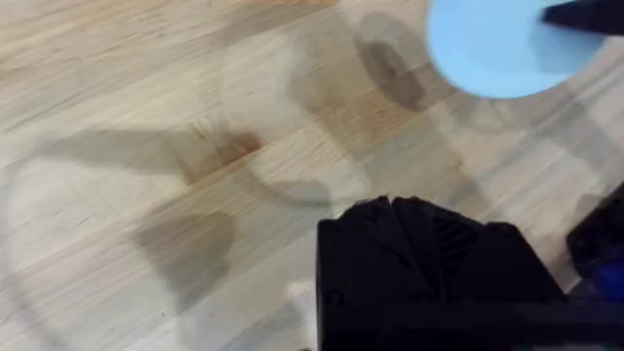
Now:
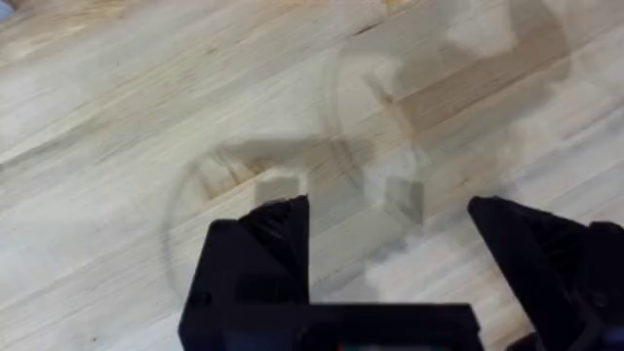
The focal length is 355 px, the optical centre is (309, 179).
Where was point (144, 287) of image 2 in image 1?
[92, 310]
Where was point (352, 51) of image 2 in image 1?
[356, 12]
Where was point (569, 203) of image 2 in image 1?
[538, 185]
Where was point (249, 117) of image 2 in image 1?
[239, 78]
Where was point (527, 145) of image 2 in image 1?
[509, 129]
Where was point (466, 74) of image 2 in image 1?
hidden
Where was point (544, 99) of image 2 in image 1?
hidden
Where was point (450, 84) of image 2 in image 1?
hidden
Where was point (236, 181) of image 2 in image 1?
[223, 161]
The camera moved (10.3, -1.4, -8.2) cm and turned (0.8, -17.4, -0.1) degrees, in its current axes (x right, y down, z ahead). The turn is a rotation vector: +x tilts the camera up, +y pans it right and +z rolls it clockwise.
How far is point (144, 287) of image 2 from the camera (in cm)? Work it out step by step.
Same point in image 1: (92, 310)
Lens distortion: small
Corrected for the turn = (92, 310) rotated by (-0.8, 17.4, 0.1) degrees = (219, 299)
Shift in x = 219 − 144 = 75 px
Pixels from centre = 219 − 309 = -90 px
Depth = (focal length × move right − pixels from centre × move ahead) ÷ shift = (355 × 10.3 − (-90) × (-8.2)) ÷ 75 = (3656.5 − 738) ÷ 75 = 2918.5 ÷ 75 = 38.9 cm
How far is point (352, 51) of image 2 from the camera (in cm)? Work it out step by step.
Same point in image 1: (356, 12)
Lens distortion: small
Corrected for the turn = (356, 12) rotated by (-0.8, 17.4, 0.1) degrees = (474, 3)
Shift in x = 474 − 352 = 122 px
Pixels from centre = 474 − 309 = 165 px
Depth = (focal length × move right − pixels from centre × move ahead) ÷ shift = (355 × 10.3 − 165 × (-8.2)) ÷ 122 = (3656.5 − (-1353)) ÷ 122 = 5009.5 ÷ 122 = 41.1 cm
